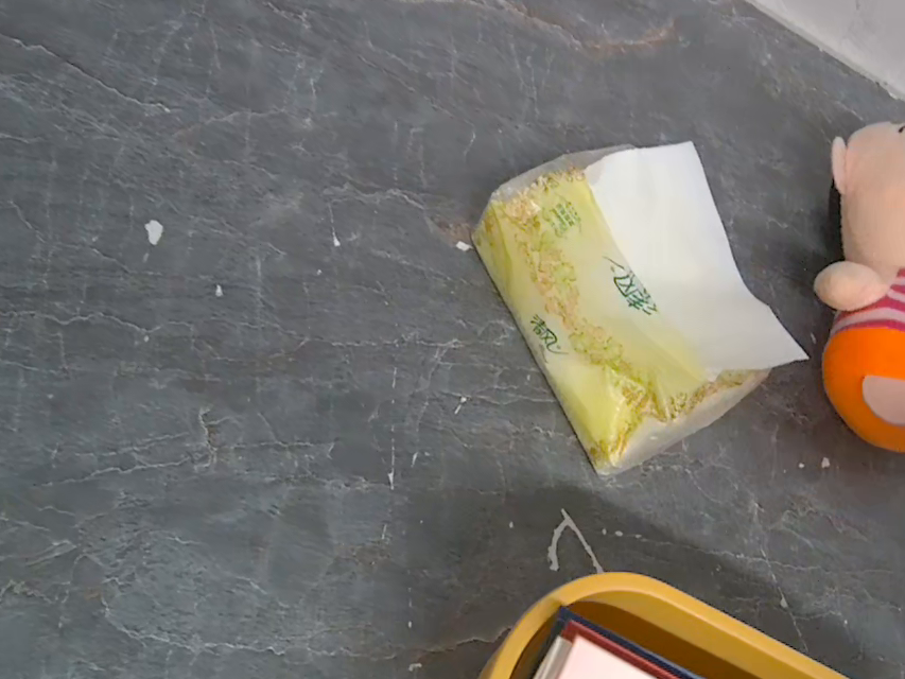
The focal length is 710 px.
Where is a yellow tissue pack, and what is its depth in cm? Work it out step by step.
Location: (606, 305)
Opposite edges: (563, 159), (705, 423)
Size in pixels = √((705 - 563)² + (423 - 159)²) = 300 px
Real size ≈ 12.8 cm
Distance = focal length × real size / size in pixels = 710 × 12.8 / 300 = 30.3 cm
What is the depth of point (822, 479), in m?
0.373
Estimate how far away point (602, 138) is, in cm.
39.8
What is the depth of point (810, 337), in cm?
40.3
